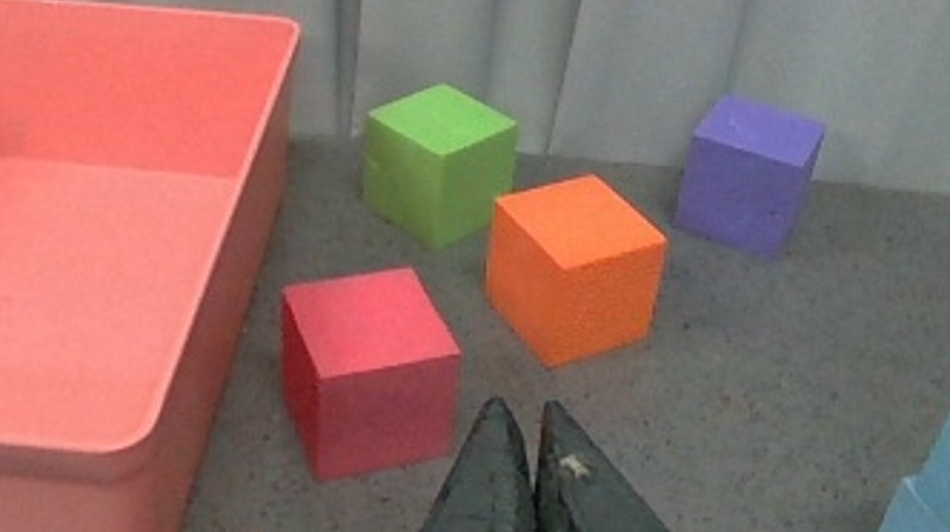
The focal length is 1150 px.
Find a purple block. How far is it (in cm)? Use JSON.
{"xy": [751, 161], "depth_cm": 61.2}
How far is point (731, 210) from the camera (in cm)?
63.3
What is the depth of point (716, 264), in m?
0.628
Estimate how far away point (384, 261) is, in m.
0.613
